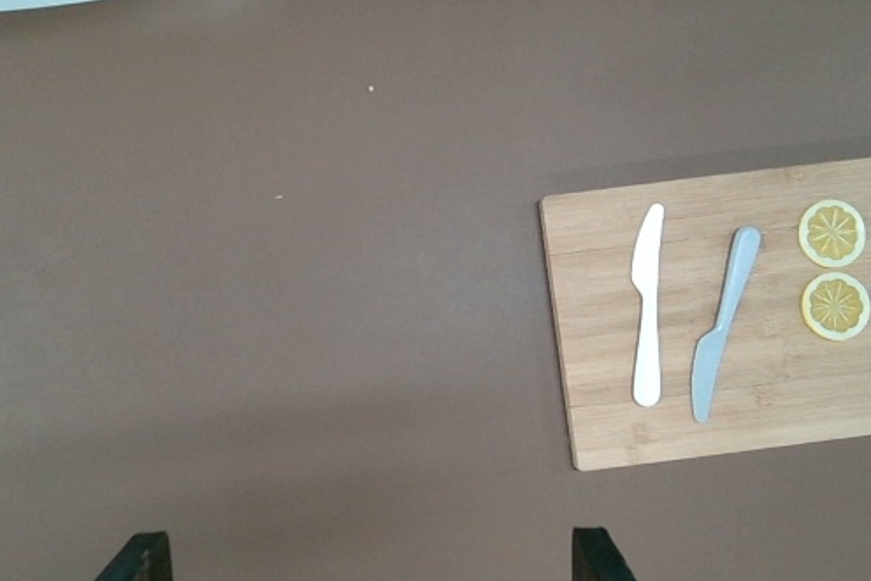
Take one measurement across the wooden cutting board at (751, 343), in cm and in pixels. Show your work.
Real span ~ 23.7 cm
Opposite edges: (730, 174), (764, 447)
Apparent span = sqrt((764 - 730)**2 + (447 - 174)**2) = 275 px
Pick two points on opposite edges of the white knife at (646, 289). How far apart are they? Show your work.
Real span ~ 16.5 cm
Opposite edges: (645, 406), (647, 213)
Apparent span = sqrt((647 - 645)**2 + (406 - 213)**2) = 193 px
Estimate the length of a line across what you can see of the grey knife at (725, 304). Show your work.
Real span ~ 16.2 cm
Opposite edges: (693, 409), (749, 227)
Apparent span = sqrt((749 - 693)**2 + (409 - 227)**2) = 190 px
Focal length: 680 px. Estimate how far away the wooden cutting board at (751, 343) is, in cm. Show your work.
Depth = focal length * real span / apparent span = 680 * 23.7 / 275 = 58.6 cm
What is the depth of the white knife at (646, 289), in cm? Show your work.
Depth = focal length * real span / apparent span = 680 * 16.5 / 193 = 58.1 cm
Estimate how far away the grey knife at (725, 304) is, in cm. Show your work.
Depth = focal length * real span / apparent span = 680 * 16.2 / 190 = 58.0 cm
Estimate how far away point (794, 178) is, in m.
0.59
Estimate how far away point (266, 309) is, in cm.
59.9
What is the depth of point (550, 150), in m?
0.60
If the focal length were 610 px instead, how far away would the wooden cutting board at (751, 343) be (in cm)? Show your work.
Depth = focal length * real span / apparent span = 610 * 23.7 / 275 = 52.6 cm
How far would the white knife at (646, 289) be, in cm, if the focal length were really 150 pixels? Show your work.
Depth = focal length * real span / apparent span = 150 * 16.5 / 193 = 12.8 cm
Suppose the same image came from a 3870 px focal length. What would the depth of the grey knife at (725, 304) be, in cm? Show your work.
Depth = focal length * real span / apparent span = 3870 * 16.2 / 190 = 330.0 cm
